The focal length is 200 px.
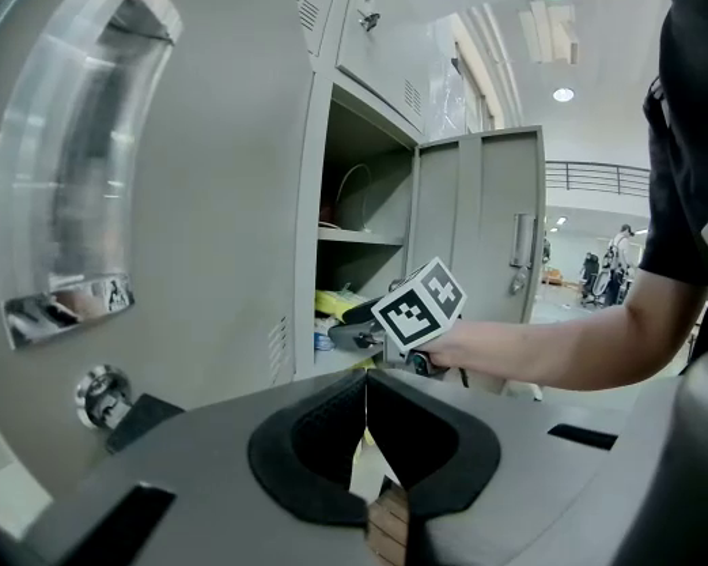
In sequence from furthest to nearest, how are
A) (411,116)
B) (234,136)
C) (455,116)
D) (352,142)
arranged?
(455,116) → (352,142) → (411,116) → (234,136)

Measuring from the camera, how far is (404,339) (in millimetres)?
224

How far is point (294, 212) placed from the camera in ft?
0.767

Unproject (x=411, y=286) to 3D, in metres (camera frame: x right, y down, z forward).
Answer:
(0.058, 0.004, 0.203)

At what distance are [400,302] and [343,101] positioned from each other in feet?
1.028

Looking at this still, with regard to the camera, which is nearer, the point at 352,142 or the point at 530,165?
the point at 530,165

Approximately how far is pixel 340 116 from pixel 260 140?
8.20 inches

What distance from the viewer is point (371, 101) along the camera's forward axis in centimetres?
27.0

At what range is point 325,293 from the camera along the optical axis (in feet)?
1.456

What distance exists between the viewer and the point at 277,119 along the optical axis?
0.176 metres

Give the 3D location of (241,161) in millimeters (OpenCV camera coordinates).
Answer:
(-103, -109, 156)

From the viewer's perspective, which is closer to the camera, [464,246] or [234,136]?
[234,136]

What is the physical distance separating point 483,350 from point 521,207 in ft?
0.820

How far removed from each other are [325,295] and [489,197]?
1.240 ft

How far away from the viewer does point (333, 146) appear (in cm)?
44.5

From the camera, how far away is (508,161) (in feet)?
0.885

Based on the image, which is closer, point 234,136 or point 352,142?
point 234,136

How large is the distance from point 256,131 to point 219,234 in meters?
0.106

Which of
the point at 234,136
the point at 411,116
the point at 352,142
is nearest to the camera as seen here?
the point at 234,136

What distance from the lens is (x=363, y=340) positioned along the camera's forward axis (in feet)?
0.911

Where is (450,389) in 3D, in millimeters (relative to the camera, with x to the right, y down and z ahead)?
(42, 48, 80)

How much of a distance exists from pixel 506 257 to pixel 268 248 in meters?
0.368

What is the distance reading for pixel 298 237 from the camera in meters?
0.244
